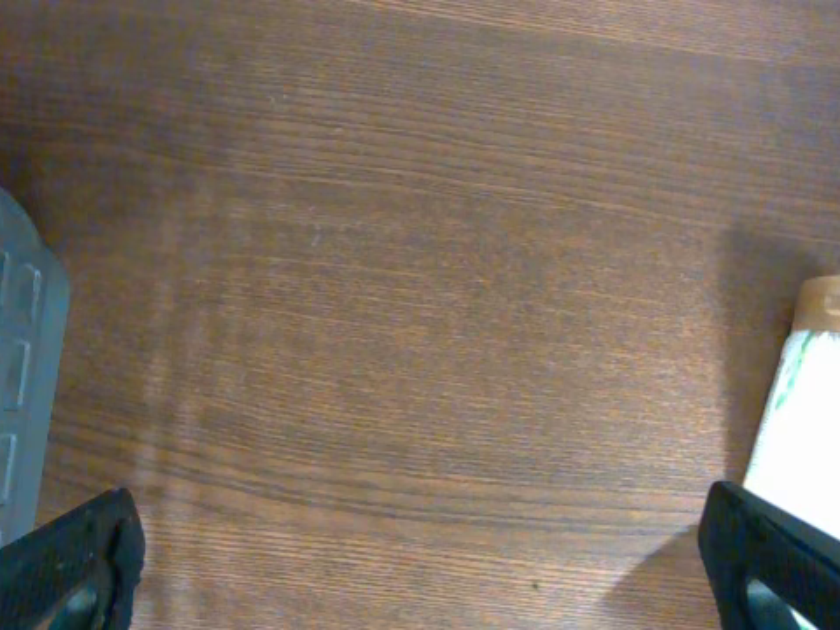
How far apart sideways are the gripper tips and the white tube at (837, 447), and in what direction? Use millimetres. Roughly is fine.
Answer: right by 185
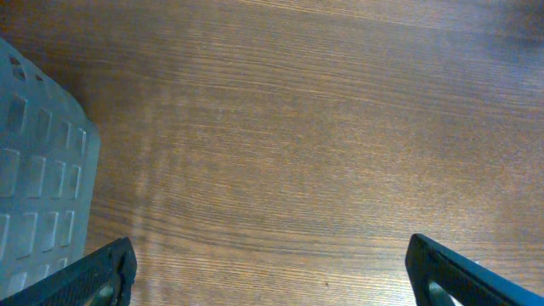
How far apart sideways are the gripper tips and the grey basket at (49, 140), and in what direction? Use millimetres. Roughly is fine.
Answer: left by 163
